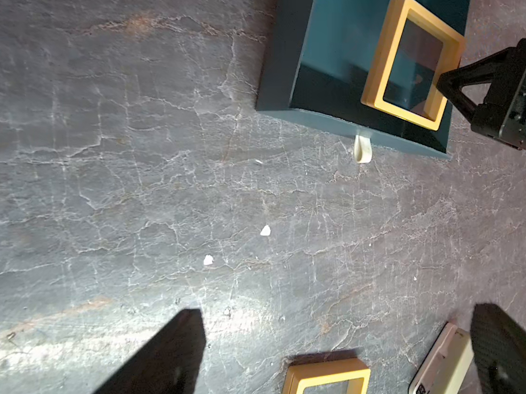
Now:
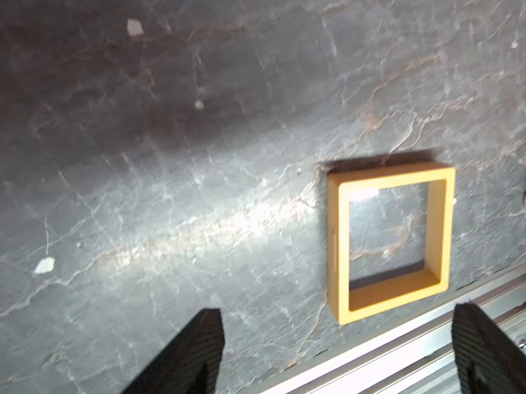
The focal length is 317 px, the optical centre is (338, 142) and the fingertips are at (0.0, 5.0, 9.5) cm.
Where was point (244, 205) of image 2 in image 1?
[229, 389]
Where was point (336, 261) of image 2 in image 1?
out of view
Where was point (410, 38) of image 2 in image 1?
[358, 272]
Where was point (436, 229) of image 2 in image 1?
out of view
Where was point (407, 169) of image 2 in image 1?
[339, 366]
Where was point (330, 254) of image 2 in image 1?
out of view
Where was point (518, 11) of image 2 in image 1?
[419, 258]
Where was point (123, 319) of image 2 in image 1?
out of view
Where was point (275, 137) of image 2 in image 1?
[264, 337]
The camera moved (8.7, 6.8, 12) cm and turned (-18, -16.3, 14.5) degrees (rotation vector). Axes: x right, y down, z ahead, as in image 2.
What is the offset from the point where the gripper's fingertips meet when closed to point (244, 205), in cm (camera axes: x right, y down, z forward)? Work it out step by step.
In image 1: (229, 389)
Lens distortion: small
With the camera's turn undone = (229, 389) rotated by (18, 16.3, -14.5) degrees = (374, 258)
Shift in x = 374 - 244 = 130 px
Pixels from centre = 374 - 338 = 36 px
Depth = (focal length * move right - pixels from centre * move ahead) / shift = (317 * 8.7 - 36 * 12) / 130 = (2757.9 - 432) / 130 = 2325.9 / 130 = 17.9 cm
Right of the camera ~ -5.3 cm
Down from the camera ~ 3.4 cm
From the fingertips = (right, down, depth) - fingertips = (-5.3, 3.4, 17.9) - (0.0, 5.0, 9.5) = (-5.3, -1.6, 8.4) cm
Between the fingers? no
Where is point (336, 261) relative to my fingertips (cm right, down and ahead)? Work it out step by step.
In image 1: out of view, so can't triangulate
Depth by eye ~ 19.9 cm
Right of the camera ~ -0.1 cm
Down from the camera ~ 7.0 cm
From the fingertips = (right, down, depth) - fingertips = (-0.1, 7.0, 19.9) - (0.0, 5.0, 9.5) = (-0.1, 2.0, 10.4) cm
Between the fingers? no
